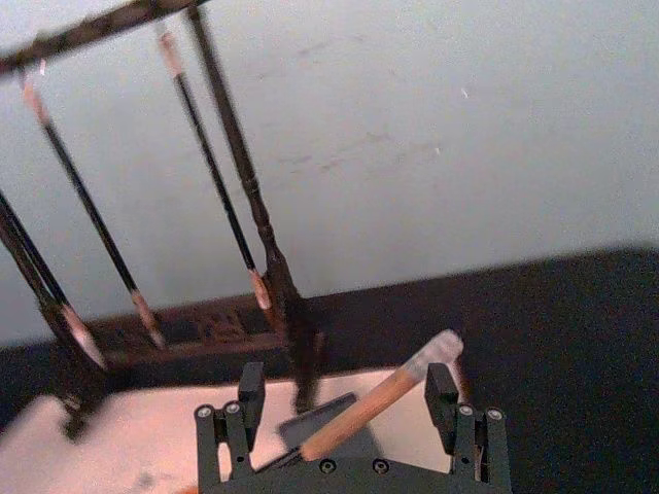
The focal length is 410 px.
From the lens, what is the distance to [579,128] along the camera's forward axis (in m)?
0.410

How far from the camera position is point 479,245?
48.3 centimetres

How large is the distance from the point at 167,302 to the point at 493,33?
53.0 centimetres

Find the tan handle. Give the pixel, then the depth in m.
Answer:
(377,399), 0.233 m

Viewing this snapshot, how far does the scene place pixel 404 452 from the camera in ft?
0.992

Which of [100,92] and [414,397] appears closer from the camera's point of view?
[414,397]

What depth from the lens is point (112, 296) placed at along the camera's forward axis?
0.605 metres

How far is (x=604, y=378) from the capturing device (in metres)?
0.316

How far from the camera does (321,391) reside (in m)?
0.381

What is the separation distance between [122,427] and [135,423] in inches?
0.65

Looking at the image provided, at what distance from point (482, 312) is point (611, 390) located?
0.436 ft

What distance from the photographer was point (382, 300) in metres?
0.491

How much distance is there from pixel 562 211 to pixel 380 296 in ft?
0.748

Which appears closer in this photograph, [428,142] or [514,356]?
[514,356]

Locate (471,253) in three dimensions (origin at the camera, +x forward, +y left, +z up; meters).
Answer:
(0.489, -0.174, -0.008)

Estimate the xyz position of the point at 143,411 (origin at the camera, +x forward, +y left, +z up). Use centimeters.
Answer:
(42.8, 19.5, -17.5)

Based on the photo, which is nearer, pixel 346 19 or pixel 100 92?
pixel 346 19

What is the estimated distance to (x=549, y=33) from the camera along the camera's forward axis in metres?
0.376
